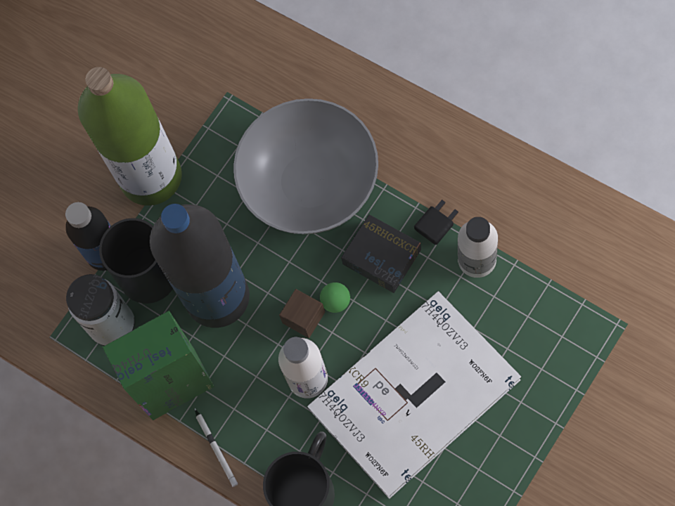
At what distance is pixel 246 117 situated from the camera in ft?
6.721

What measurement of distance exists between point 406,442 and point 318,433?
0.378 feet

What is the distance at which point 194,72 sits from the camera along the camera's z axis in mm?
2079

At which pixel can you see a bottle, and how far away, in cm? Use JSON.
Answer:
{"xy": [129, 137], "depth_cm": 180.6}

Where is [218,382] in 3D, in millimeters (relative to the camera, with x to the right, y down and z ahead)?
(-156, 170, 1929)

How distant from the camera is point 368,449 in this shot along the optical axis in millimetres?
1865

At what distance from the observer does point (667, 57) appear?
110.78 inches

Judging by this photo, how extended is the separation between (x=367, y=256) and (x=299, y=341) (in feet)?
0.665

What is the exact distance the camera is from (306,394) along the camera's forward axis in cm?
189.3

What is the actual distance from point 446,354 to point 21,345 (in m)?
0.569

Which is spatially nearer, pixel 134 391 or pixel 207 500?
pixel 134 391

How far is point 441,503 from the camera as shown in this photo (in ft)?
6.085

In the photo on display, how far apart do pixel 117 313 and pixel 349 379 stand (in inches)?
12.16

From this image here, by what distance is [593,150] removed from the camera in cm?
276.5

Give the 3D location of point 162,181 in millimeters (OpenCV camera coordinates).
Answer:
(-234, -95, 1962)

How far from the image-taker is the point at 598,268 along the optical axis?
194.0cm

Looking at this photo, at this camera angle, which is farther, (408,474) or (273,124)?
(273,124)

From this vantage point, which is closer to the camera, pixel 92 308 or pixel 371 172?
pixel 92 308
